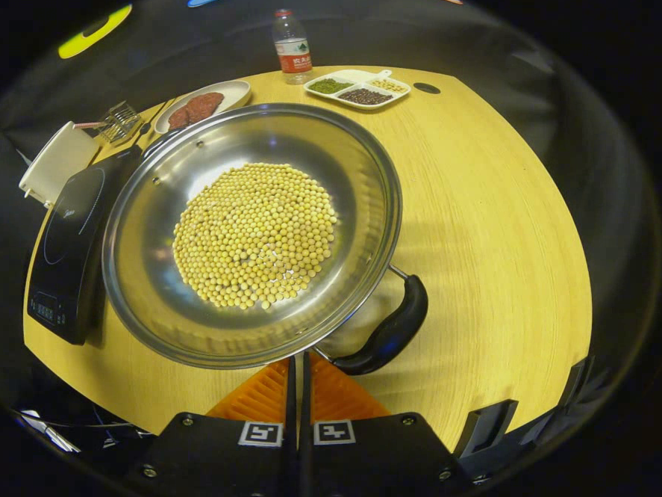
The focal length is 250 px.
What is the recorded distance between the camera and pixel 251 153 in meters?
0.216

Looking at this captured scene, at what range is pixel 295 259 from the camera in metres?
0.185

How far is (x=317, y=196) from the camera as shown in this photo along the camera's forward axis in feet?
0.664

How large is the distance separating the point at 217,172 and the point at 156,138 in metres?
0.313

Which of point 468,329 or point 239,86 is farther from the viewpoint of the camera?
point 239,86

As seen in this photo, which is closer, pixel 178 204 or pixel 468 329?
pixel 468 329

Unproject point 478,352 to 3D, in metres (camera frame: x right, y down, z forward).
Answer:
(0.138, 0.101, 0.166)

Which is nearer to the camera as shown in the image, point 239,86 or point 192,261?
point 192,261

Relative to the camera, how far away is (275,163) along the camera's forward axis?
21.8 cm

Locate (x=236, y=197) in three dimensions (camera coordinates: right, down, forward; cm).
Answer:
(-8.7, -5.5, 20.6)

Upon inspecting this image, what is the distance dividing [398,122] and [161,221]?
0.342m

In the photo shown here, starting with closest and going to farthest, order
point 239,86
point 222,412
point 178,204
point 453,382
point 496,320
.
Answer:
point 222,412
point 453,382
point 496,320
point 178,204
point 239,86

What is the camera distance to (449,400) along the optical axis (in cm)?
14.9

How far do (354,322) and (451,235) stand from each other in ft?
0.444

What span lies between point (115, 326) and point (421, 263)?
13.83 inches

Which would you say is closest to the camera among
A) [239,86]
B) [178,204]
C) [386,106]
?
[178,204]

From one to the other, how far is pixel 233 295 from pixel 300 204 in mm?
103

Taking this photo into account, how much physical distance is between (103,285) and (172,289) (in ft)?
0.541

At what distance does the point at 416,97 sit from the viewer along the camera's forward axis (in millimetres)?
331

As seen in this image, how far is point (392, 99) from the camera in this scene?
0.304m

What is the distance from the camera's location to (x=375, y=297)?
0.638ft

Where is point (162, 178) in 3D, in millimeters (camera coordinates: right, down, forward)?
(-167, -85, 188)

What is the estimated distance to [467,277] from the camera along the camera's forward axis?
197mm
